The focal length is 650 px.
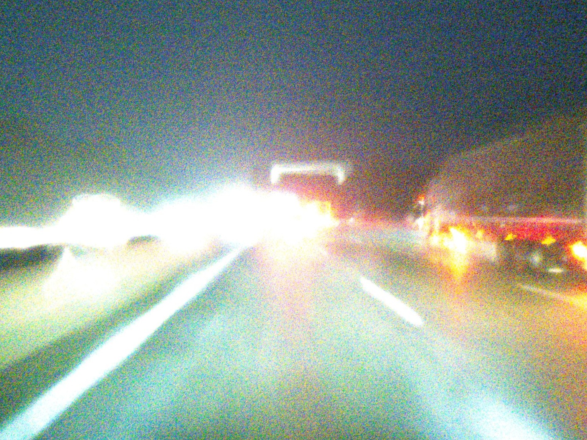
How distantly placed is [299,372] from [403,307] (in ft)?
16.6

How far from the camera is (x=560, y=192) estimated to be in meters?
13.8

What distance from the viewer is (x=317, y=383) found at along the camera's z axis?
5.98m

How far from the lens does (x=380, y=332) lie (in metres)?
8.46

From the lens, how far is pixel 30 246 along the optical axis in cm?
1289

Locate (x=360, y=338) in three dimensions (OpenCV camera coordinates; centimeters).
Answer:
(84, 140, 810)

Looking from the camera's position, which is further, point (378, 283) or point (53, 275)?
point (378, 283)

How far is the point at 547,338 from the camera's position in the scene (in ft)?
26.5

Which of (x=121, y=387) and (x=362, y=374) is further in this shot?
(x=362, y=374)

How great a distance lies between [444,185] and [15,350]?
22.8 metres

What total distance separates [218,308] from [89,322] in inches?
82.9

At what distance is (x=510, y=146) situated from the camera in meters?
19.2

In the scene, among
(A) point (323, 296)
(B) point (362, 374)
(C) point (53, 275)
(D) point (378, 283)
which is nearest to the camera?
(B) point (362, 374)

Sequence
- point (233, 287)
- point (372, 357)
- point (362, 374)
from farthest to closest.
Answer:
point (233, 287), point (372, 357), point (362, 374)

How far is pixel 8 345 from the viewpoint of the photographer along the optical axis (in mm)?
6654

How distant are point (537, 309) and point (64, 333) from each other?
24.3 ft

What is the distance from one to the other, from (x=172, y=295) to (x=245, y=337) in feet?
12.7

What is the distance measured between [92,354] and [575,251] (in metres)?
10.8

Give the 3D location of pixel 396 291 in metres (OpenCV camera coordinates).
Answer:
(1.92, 1.28, 12.13)

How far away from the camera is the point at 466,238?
2420cm

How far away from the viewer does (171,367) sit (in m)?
6.36

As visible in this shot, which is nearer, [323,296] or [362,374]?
[362,374]

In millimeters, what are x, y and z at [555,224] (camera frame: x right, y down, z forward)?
(6592, 117, 16335)
